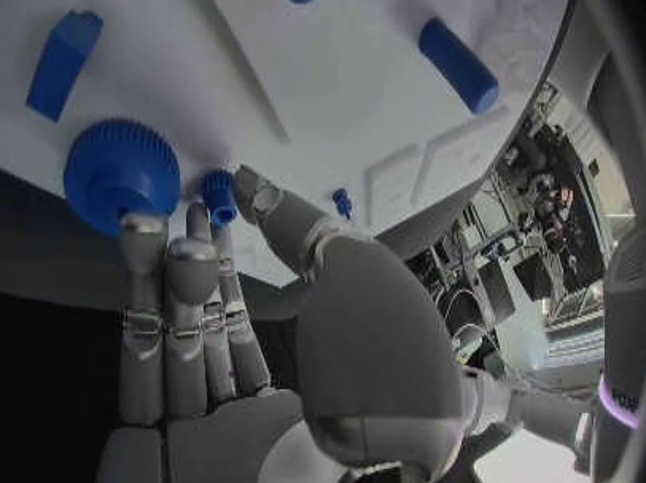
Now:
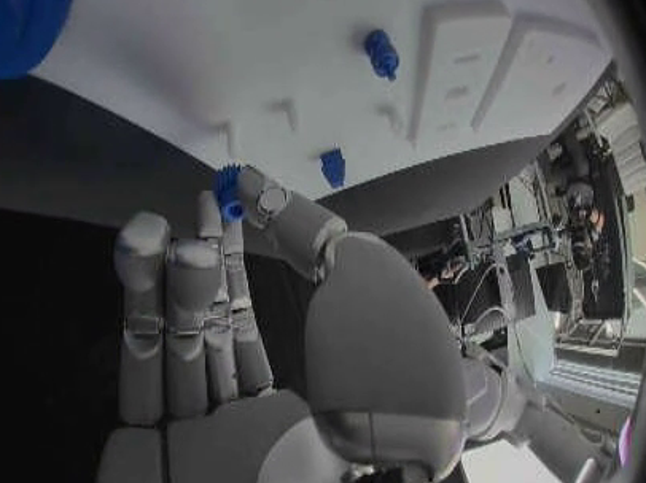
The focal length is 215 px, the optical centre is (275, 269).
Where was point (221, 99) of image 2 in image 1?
[248, 236]
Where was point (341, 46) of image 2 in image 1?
[319, 200]
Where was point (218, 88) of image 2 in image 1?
[248, 231]
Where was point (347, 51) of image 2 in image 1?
[322, 201]
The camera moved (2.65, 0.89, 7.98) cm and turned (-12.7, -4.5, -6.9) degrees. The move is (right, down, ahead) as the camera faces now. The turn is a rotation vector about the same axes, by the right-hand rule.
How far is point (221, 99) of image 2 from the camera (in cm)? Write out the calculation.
Same point in image 1: (248, 236)
Lens distortion: too large to triangulate
Depth by eye ≈ 10.4 cm
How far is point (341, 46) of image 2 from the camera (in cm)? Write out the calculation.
Same point in image 1: (319, 200)
Lens distortion: too large to triangulate
Depth by eye ≈ 8.1 cm
